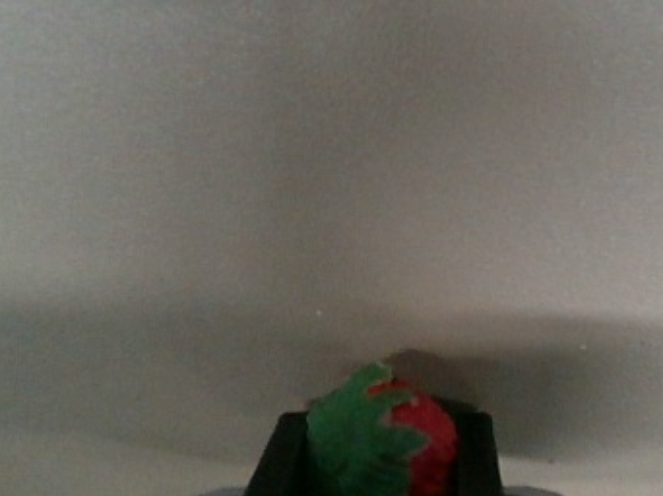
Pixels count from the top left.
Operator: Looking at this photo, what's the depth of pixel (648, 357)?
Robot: 14.0 cm
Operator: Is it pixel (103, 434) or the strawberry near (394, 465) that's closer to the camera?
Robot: the strawberry near (394, 465)
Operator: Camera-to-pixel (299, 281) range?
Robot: 14.7 cm
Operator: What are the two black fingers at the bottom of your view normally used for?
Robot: They are used for gripping and holding objects.
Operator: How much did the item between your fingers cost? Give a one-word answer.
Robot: Unknown
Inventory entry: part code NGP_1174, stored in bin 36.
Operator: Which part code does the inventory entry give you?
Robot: The inventory entry gives the part code NGP_1174.
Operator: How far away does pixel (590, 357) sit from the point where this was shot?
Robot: 14.2 cm
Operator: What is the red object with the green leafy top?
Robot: A strawberry, possibly a toy one
